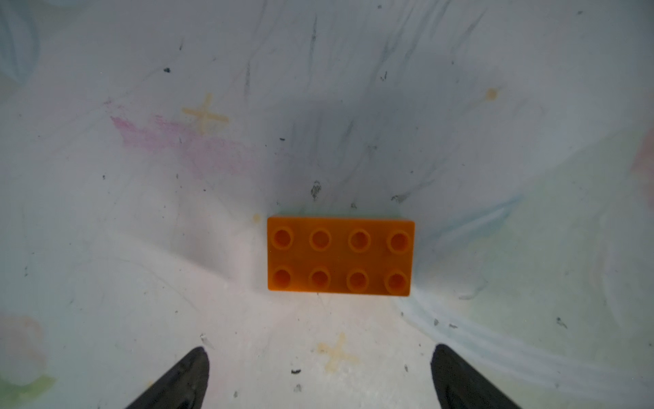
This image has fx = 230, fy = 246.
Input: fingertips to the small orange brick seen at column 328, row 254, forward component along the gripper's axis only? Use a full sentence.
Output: The forward distance from the fingertips along the tool axis to the small orange brick seen at column 328, row 254 is 2.4 cm.
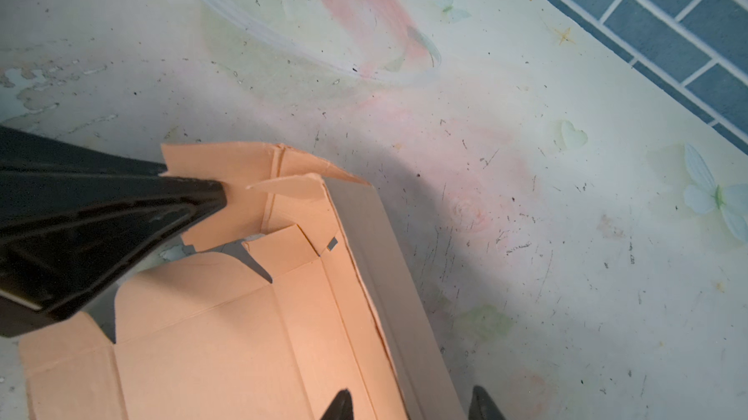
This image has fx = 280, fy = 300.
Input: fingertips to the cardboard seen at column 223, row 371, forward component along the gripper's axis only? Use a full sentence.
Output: The forward distance from the fingertips along the tool axis to the cardboard seen at column 223, row 371 is 7.2 cm.
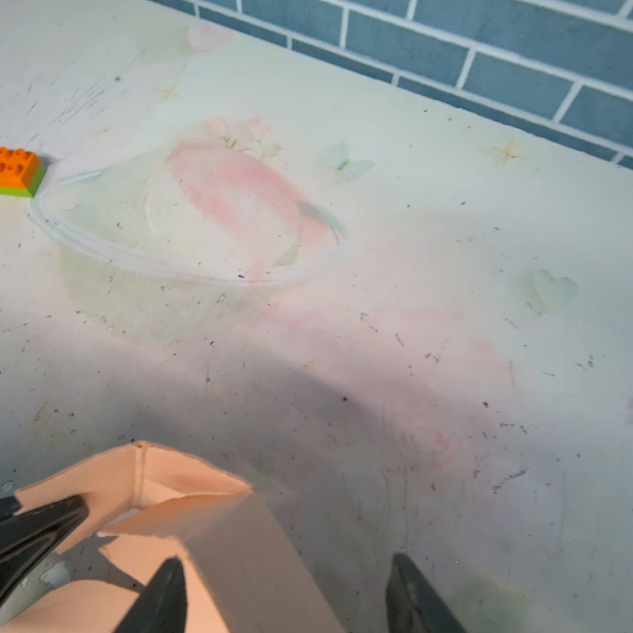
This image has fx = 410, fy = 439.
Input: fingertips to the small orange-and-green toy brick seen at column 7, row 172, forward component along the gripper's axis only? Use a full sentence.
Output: The forward distance from the fingertips along the tool axis to the small orange-and-green toy brick seen at column 7, row 172 is 31.1 cm.
